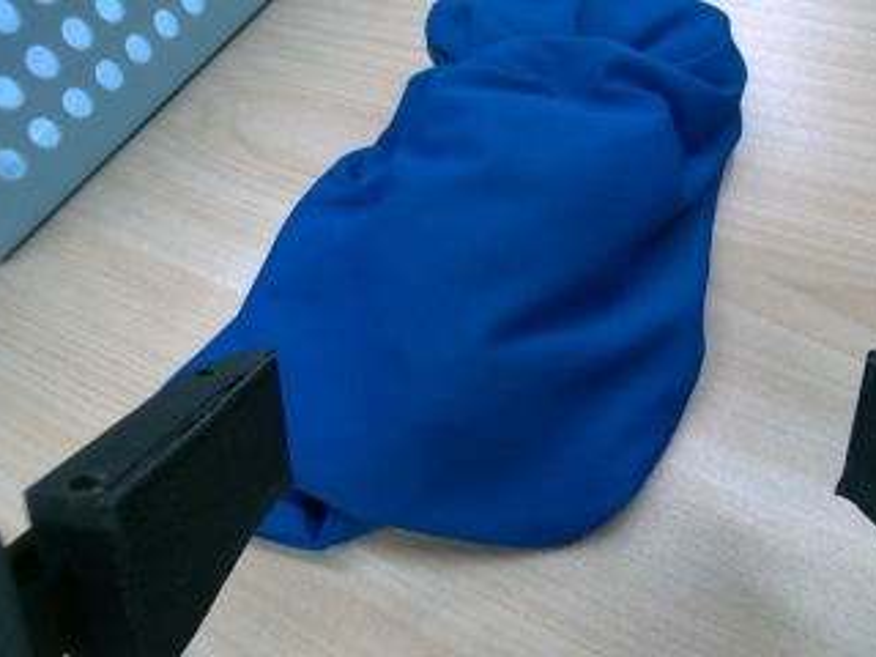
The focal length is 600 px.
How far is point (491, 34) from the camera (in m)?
0.171
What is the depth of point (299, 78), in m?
0.229
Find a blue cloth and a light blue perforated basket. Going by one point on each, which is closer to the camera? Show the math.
Blue cloth: at (474, 305), depth ≈ 12.7 cm
Light blue perforated basket: at (56, 72), depth ≈ 18.9 cm
Depths: 12.7 < 18.9
Answer: blue cloth
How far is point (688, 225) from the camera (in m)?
0.159
